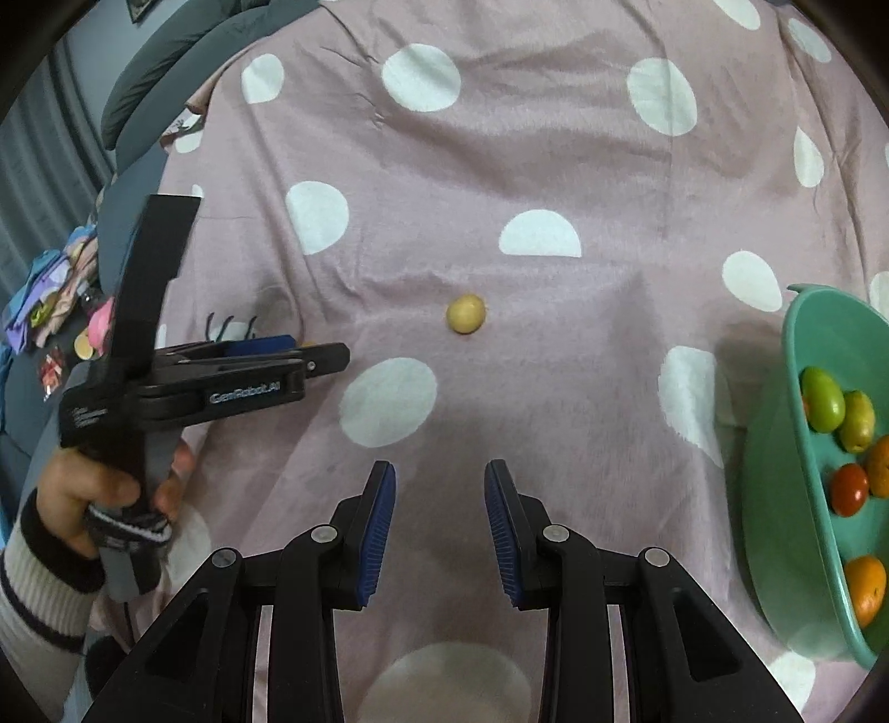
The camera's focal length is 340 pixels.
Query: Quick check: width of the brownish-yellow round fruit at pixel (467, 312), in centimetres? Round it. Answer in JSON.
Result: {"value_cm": 3}
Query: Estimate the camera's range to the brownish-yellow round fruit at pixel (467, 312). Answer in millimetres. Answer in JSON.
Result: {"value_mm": 227}
